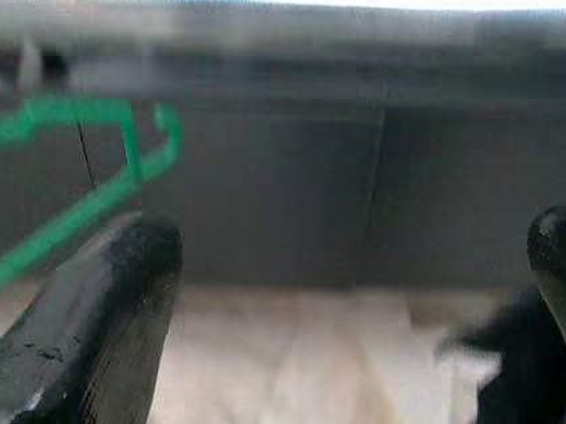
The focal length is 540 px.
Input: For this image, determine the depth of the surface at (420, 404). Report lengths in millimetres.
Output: 944 mm, roughly.
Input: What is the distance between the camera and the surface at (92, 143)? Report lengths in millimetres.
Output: It's roughly 638 mm from the lens.
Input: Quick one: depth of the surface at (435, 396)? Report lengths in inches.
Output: 37.9 in.
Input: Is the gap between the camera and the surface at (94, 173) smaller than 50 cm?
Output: nope
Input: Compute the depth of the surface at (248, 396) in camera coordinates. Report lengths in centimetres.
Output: Close to 94.5 cm.
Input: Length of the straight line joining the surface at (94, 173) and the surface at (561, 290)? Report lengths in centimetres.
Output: Roughly 65.1 cm in a straight line.
